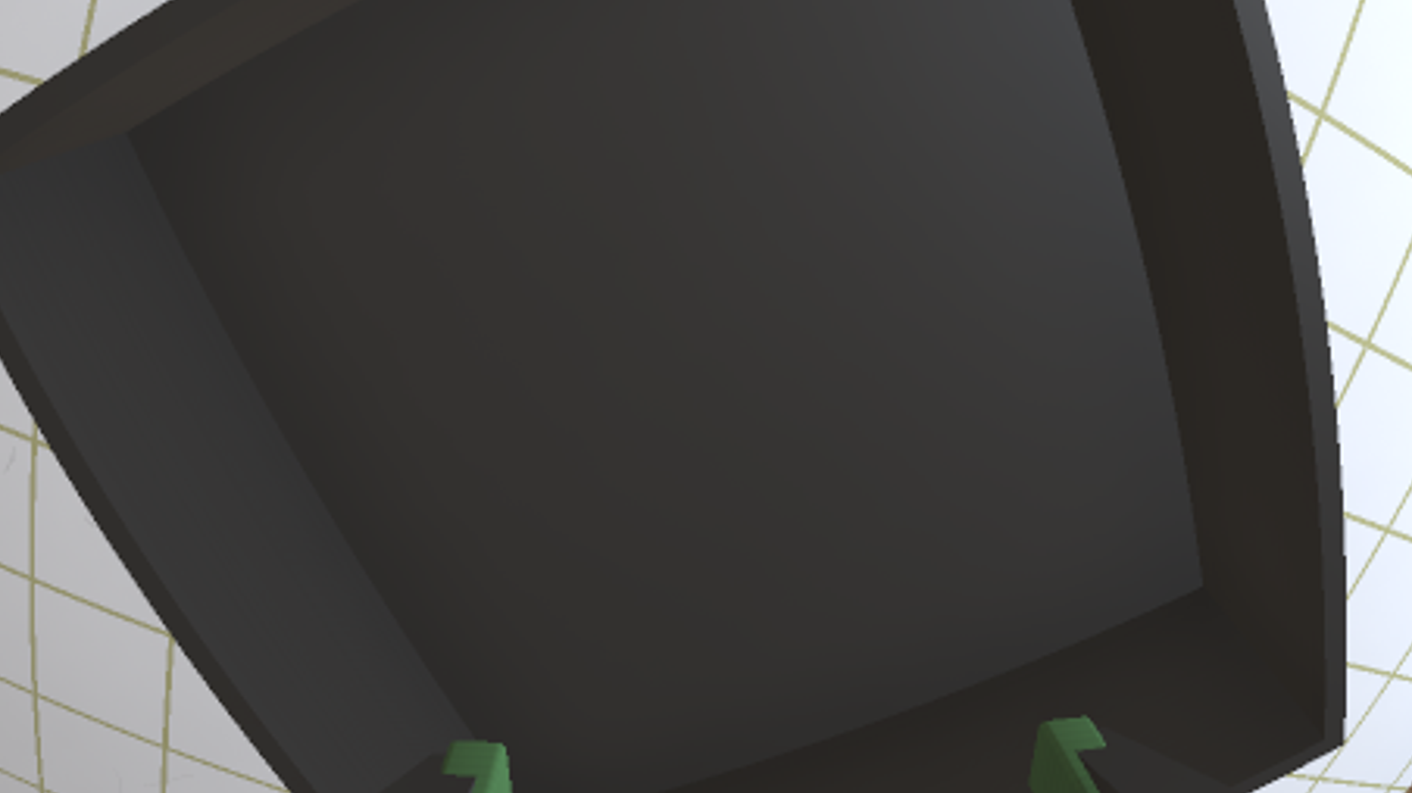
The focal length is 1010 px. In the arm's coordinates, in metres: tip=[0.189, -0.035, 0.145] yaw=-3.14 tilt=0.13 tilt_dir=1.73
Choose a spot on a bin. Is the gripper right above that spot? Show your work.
Bin: pixel (707, 338)
Going straight down, the gripper lands at: (706, 320)
Gap right in the picture ~ 0.000 m
Gap up in the picture ~ -0.005 m
Picture right, in the arm's axes = (cos(yaw), sin(yaw)) = (cos(-3.14), sin(-3.14)) = (-1.000, -0.002)
Picture up, in the arm's axes = (-sin(yaw), cos(yaw)) = (0.002, -1.000)
Move = gap right * picture right + gap up * picture up = 0.000 * (-1.000, -0.002) + (-0.005) * (0.002, -1.000) = (0.000, 0.005) m
New position = tip + move = (0.189, -0.035) + (0.000, 0.005) = (0.189, -0.030) m
Distance to move = sqrt(0.000**2 + 0.005**2) = 0.005 m
Lined up (within 0.02 m)? 0.005 < 0.02, so yes
